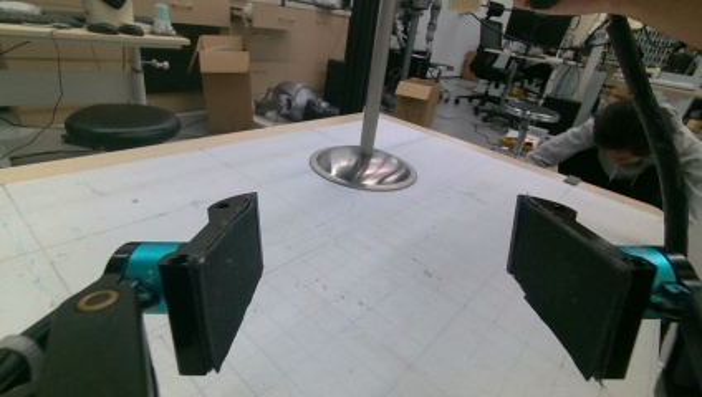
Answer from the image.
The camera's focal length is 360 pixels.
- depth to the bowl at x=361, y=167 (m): 0.48
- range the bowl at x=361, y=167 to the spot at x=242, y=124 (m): 2.02
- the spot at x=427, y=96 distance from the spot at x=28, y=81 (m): 2.46
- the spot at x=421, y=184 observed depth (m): 0.48
